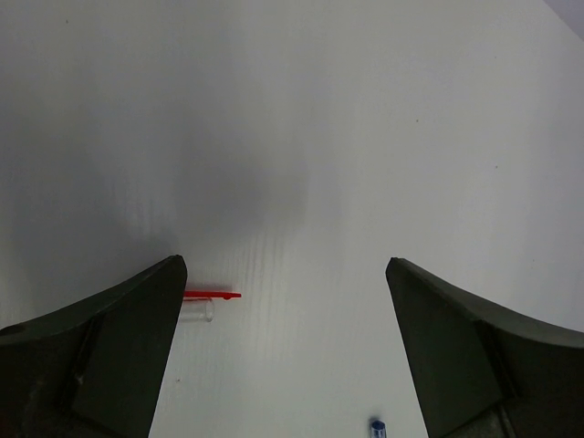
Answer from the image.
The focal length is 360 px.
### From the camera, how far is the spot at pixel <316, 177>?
188 millimeters

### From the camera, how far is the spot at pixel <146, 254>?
144 millimeters

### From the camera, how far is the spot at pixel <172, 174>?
144 millimeters

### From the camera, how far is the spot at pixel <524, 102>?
308 millimeters

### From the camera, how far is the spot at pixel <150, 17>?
130 millimeters

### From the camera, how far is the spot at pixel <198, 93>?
145 millimeters

